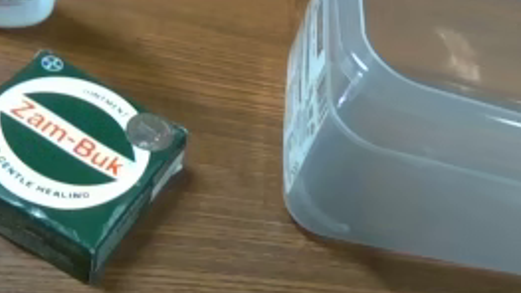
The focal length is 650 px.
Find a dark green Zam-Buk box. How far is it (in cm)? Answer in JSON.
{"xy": [56, 163], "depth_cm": 21.6}
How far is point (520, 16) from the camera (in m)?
0.324
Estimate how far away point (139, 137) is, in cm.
23.5
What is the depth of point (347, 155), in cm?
21.8
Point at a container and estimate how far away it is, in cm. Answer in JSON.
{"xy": [518, 74], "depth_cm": 36.1}
